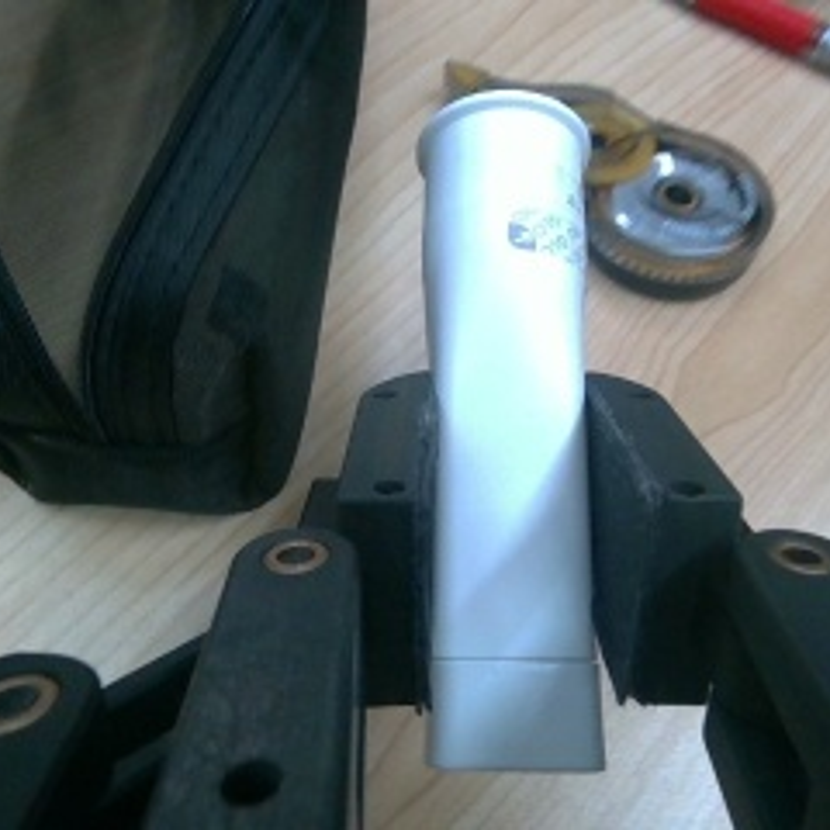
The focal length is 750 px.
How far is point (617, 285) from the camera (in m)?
0.195
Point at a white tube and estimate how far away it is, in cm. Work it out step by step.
Position in the image: (503, 143)
Edges: (505, 94), (517, 768)
Size in the image = √((517 - 505)² + (768 - 94)²) = 674 px
Physical size ≈ 9.5 cm
Depth = focal length · physical size / size in the image = 750 · 9.5 / 674 = 10.6 cm
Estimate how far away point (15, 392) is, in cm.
11.8
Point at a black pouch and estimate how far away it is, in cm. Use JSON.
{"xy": [112, 136], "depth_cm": 21.6}
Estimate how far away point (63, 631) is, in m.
0.148
